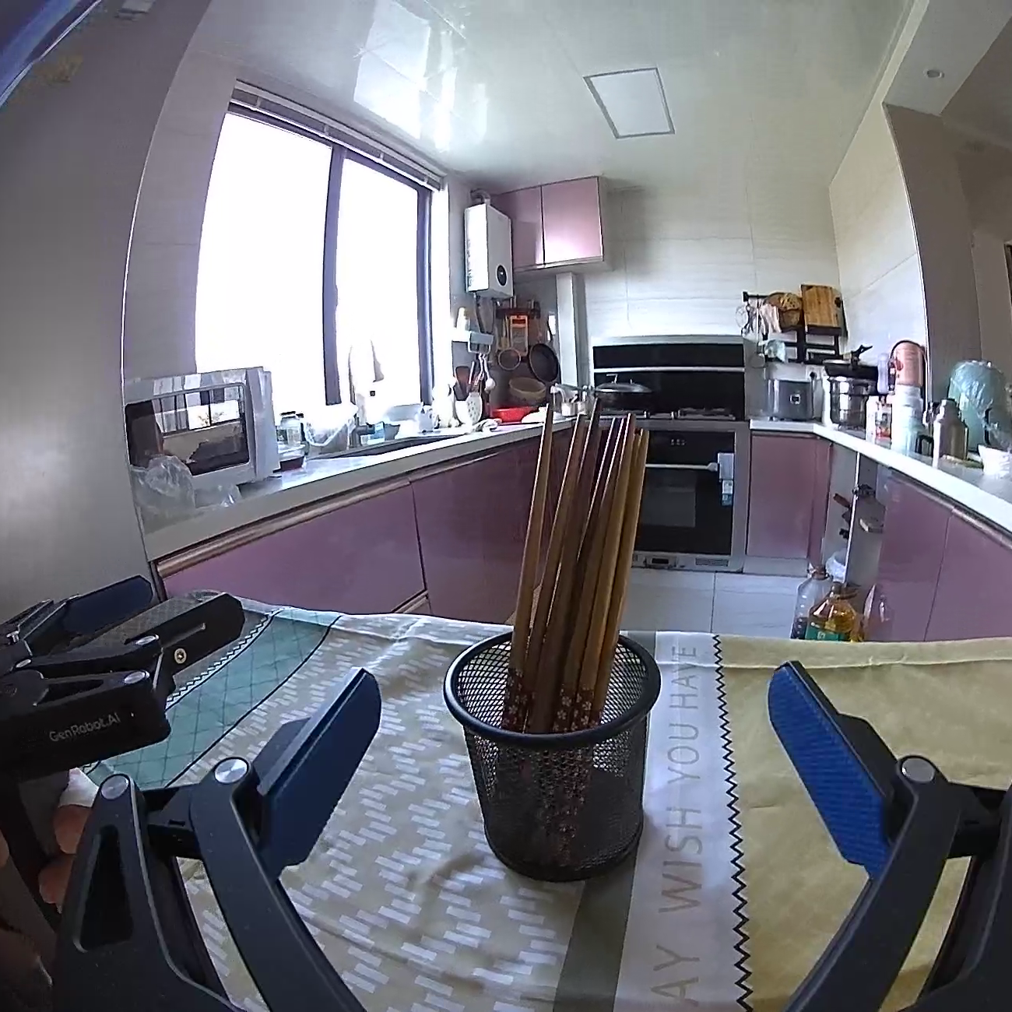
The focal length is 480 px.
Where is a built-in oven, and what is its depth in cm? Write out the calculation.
Position in the image: (691, 521)
Edges: (689, 568), (694, 420)
Span in the image = sqrt((694 - 689)^2 + (568 - 420)^2) = 148 px
True span ≈ 77.2 cm
Depth = focal length * true span / span in the image = 480 * 77.2 / 148 = 250.4 cm
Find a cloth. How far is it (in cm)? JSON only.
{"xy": [734, 894], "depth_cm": 16.5}
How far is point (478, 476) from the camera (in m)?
1.580
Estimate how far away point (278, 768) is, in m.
0.067
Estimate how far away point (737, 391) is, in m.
2.538
